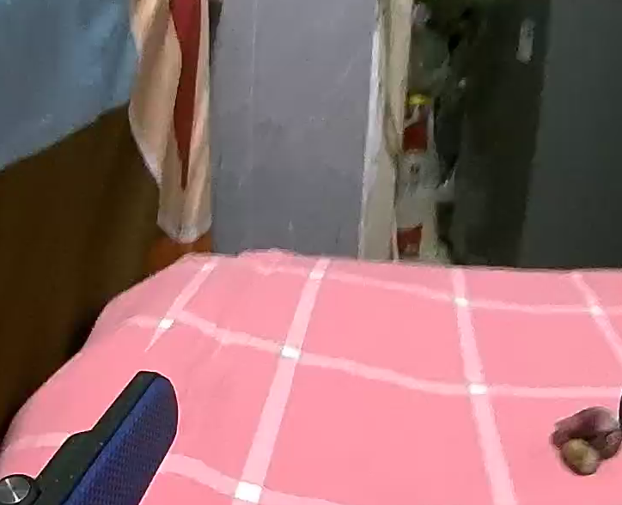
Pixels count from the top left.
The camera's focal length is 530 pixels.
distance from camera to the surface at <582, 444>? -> 21.1 centimetres
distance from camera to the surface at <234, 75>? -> 66.0 centimetres
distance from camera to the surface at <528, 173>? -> 106.8 centimetres
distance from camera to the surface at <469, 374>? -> 28.9 centimetres
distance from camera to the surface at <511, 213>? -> 116.4 centimetres
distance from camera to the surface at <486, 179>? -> 133.3 centimetres
